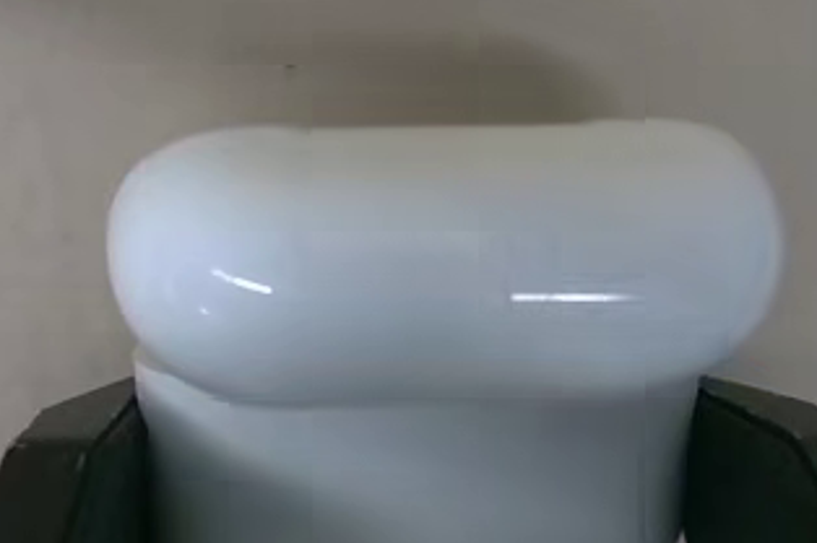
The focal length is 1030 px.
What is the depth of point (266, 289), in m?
0.074
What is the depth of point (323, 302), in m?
0.074
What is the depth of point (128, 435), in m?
0.089
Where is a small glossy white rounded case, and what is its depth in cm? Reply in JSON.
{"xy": [430, 341], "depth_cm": 7.5}
